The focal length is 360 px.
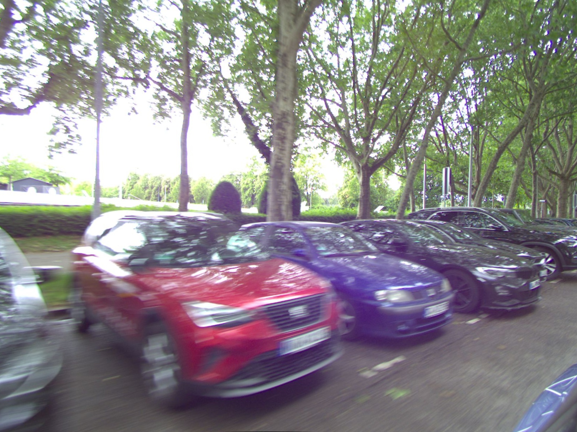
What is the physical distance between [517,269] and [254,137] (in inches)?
612

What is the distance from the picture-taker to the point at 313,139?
3170 cm

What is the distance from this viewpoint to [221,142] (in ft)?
76.9

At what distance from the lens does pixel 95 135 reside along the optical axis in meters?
12.8

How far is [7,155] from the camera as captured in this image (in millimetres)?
55461

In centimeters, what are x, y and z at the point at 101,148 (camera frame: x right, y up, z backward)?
(-697, 242, -1294)

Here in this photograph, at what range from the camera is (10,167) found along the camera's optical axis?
180 ft

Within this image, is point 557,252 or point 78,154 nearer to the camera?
point 557,252

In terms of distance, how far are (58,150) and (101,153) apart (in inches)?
234

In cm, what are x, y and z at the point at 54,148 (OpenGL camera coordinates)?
(-1153, 318, -1703)

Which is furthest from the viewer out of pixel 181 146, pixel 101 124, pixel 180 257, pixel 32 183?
pixel 32 183

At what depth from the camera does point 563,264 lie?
8.88 meters

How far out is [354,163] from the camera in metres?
25.7

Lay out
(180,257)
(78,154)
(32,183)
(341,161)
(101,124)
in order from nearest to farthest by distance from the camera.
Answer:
(180,257) → (101,124) → (78,154) → (341,161) → (32,183)

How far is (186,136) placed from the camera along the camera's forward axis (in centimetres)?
1544

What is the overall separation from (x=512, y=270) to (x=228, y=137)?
867 inches

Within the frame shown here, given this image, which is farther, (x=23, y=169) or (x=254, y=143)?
(x=23, y=169)

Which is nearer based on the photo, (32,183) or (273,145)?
(273,145)

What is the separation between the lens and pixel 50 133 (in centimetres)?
1594

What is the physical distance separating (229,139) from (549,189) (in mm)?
54522

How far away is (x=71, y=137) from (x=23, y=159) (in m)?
52.2

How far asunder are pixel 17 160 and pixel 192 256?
67932mm

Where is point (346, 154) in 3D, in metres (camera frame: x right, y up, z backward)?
(5.05, 5.19, -31.90)
